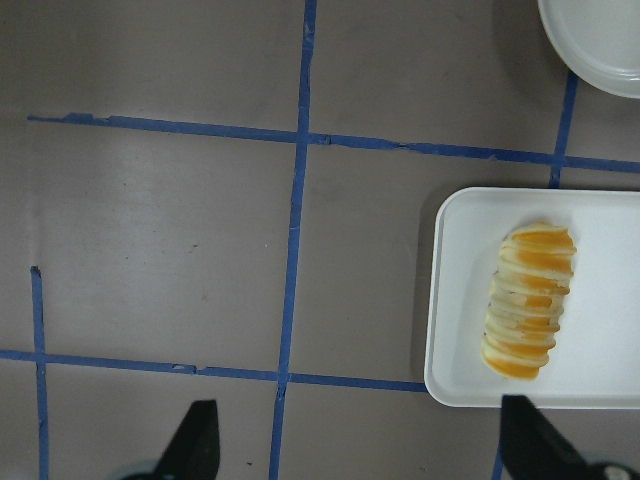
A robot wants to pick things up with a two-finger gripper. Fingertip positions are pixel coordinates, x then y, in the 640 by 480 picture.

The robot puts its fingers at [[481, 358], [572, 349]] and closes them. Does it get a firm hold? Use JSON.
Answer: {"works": false, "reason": "off_balance"}

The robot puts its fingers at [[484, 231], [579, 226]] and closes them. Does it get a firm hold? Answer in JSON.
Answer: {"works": false, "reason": "slips"}

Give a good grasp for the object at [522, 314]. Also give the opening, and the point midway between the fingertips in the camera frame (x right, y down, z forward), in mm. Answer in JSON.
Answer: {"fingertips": [[479, 291], [565, 303]], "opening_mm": 84, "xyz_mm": [190, 54, 441]}

